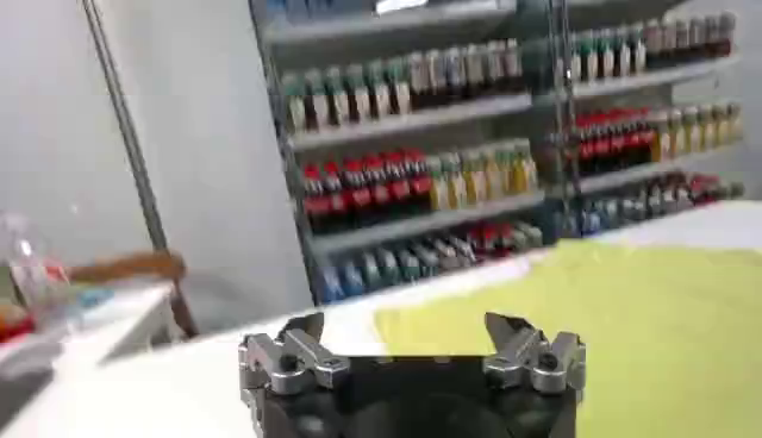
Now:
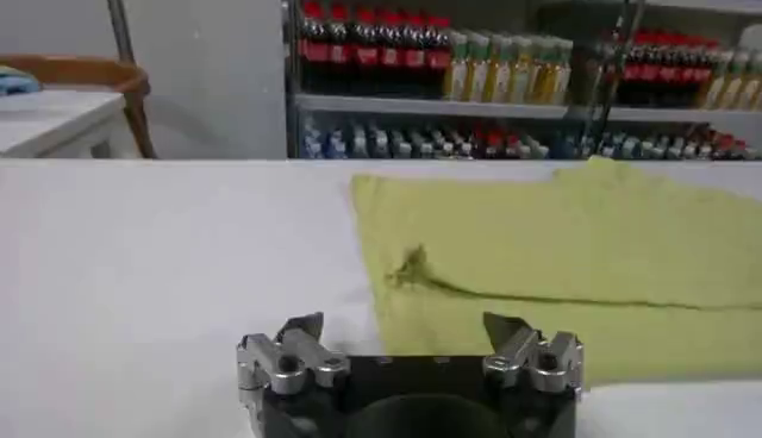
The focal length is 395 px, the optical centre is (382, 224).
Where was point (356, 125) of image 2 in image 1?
[366, 252]
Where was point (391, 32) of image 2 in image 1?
[377, 173]
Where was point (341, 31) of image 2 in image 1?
[336, 183]
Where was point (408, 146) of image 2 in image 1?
[415, 260]
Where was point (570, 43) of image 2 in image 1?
[527, 140]
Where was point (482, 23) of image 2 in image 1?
[450, 143]
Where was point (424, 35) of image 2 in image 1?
[404, 167]
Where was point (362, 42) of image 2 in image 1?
[355, 187]
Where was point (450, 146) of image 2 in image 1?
[452, 251]
